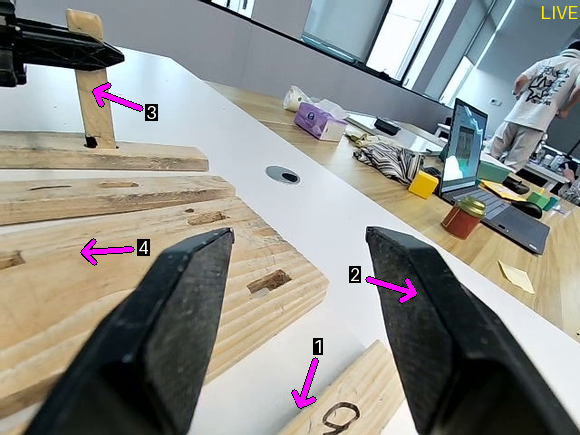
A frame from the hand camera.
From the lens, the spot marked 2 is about 6.5 cm away.
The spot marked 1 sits 16.4 cm from the camera.
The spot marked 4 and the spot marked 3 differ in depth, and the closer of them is the spot marked 4.
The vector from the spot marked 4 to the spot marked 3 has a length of 19.7 cm.
